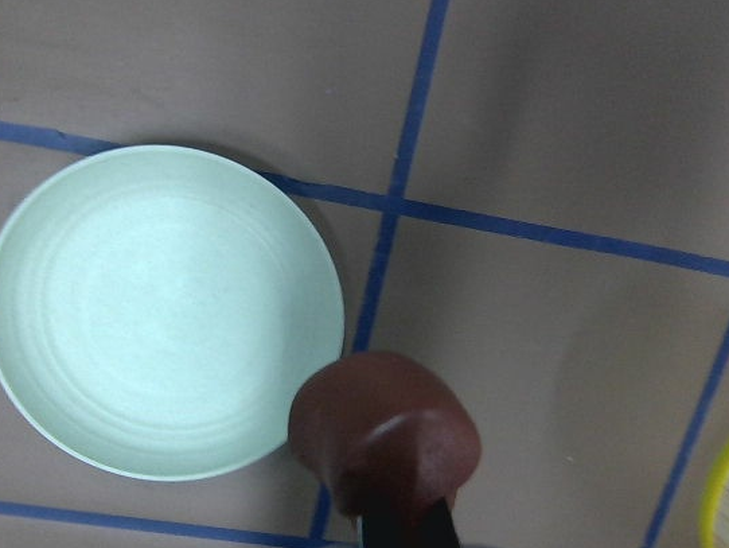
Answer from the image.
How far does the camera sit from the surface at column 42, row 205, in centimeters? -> Approx. 33.4 cm.
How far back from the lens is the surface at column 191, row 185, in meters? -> Approx. 0.352 m.
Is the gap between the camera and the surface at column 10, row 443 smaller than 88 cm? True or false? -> True.
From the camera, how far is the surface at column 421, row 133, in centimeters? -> Approx. 36.4 cm.
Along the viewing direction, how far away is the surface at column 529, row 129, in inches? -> Approx. 14.6 in.
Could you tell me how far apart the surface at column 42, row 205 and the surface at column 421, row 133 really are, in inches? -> Approx. 8.4 in.
